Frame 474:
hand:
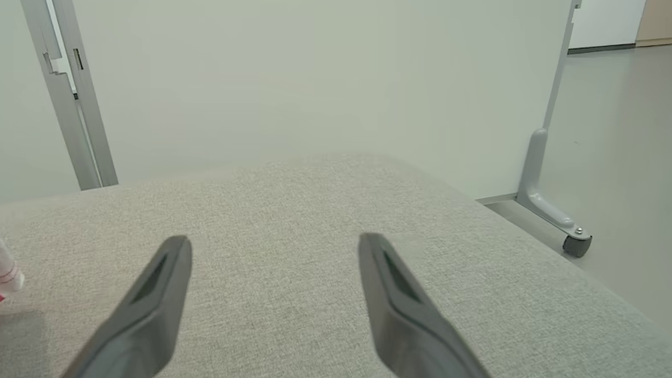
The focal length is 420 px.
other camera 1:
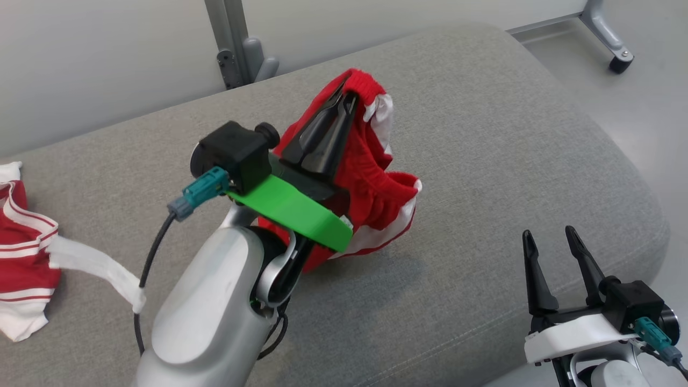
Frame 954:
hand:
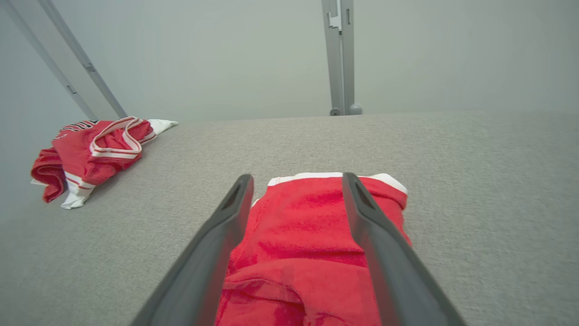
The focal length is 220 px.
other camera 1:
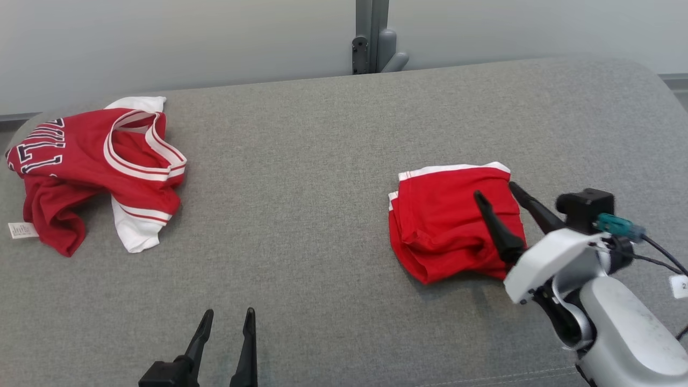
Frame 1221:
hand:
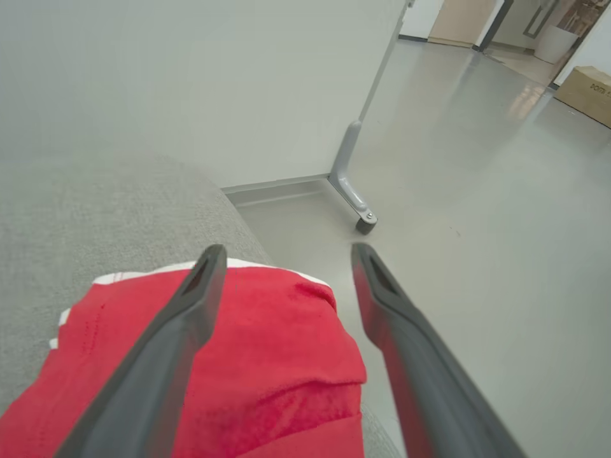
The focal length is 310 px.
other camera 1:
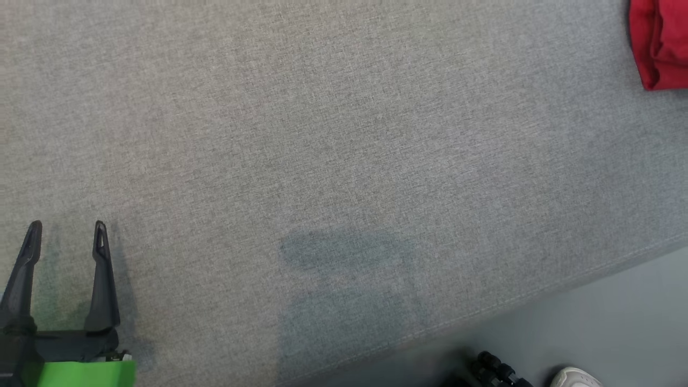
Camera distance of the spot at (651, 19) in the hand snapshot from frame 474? 360.4 centimetres
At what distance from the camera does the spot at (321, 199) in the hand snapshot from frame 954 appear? 20.2 centimetres
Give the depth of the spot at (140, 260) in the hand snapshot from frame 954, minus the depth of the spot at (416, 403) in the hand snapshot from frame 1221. 18.9 centimetres
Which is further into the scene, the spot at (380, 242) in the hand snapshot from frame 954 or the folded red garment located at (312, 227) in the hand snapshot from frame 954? the folded red garment located at (312, 227) in the hand snapshot from frame 954
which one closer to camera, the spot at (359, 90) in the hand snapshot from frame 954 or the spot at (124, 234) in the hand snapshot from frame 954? the spot at (124, 234) in the hand snapshot from frame 954
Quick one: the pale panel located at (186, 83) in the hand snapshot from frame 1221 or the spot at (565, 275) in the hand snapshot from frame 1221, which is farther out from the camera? the spot at (565, 275) in the hand snapshot from frame 1221
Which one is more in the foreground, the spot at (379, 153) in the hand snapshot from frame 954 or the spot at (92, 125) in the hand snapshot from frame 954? the spot at (379, 153) in the hand snapshot from frame 954
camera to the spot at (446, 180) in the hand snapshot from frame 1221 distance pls 125.4 centimetres
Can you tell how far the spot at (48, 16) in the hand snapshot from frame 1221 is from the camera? 35.8 centimetres
